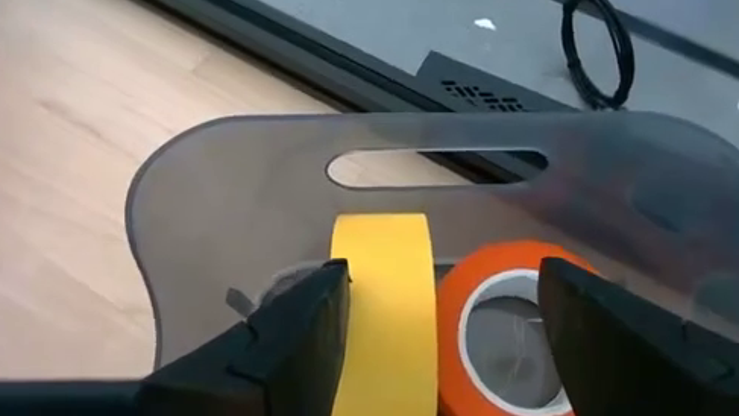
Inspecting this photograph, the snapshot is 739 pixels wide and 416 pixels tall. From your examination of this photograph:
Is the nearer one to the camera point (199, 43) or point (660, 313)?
point (660, 313)

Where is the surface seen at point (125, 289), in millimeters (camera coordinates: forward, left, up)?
(180, 87, -29)

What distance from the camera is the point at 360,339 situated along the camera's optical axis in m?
0.112

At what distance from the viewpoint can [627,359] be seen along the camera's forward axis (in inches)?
2.78

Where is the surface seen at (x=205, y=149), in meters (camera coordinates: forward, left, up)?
(0.117, 0.038, 0.014)

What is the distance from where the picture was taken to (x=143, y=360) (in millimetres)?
170

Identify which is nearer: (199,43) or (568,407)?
(568,407)

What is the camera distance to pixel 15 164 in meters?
0.202

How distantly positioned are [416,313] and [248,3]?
0.551 feet

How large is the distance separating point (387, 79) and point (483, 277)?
3.71 inches

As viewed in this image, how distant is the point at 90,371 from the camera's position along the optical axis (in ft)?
0.553

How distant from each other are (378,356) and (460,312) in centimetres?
3.9

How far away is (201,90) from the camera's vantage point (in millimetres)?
217

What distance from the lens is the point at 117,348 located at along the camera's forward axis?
17.2 cm

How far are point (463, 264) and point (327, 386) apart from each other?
0.233 feet

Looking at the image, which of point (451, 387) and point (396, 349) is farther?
point (451, 387)

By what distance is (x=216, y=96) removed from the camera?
0.216m

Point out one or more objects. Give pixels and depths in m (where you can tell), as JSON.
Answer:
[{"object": "bin", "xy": [666, 222]}, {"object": "orange tape", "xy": [516, 351], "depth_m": 0.159}, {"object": "yellow tape", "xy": [381, 321], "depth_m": 0.113}]
